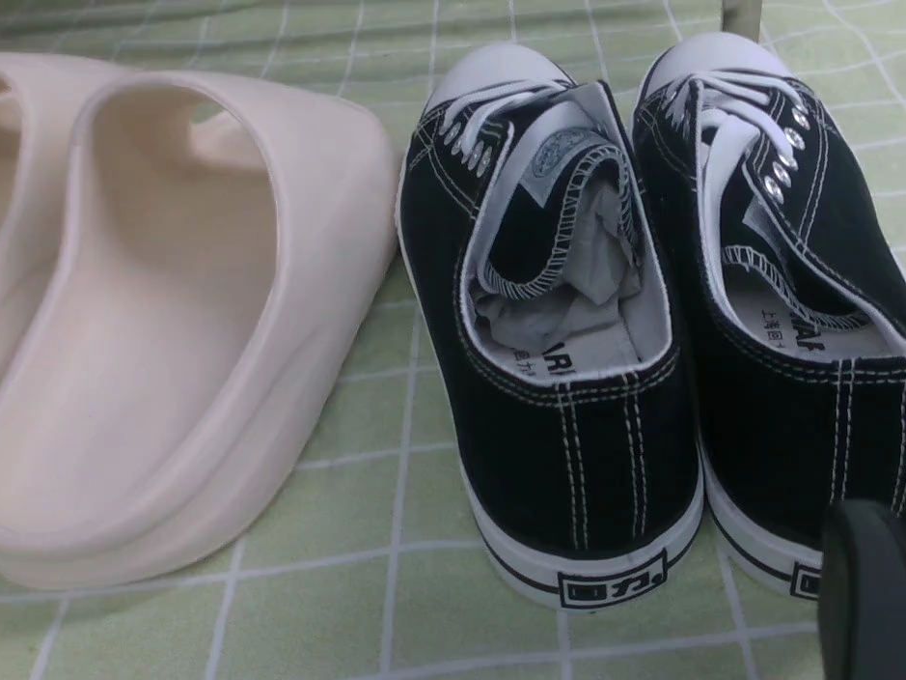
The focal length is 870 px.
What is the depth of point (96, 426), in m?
0.28
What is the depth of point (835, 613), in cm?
10.0
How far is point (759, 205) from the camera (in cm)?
27.3
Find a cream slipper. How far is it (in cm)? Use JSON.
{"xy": [143, 433], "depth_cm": 27.9}
